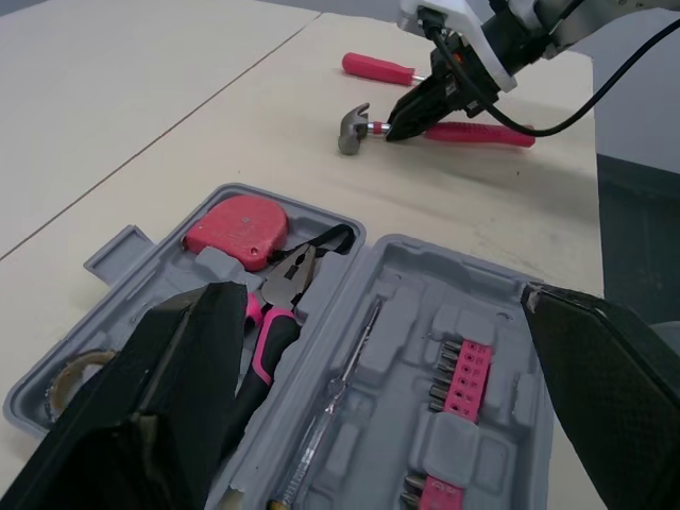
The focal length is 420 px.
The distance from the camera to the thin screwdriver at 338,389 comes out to 8.4 inches.
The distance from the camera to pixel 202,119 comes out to 16.1 inches.
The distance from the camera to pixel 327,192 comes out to 13.3 inches.
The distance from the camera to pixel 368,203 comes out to 13.0 inches.
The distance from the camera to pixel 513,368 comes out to 8.9 inches.
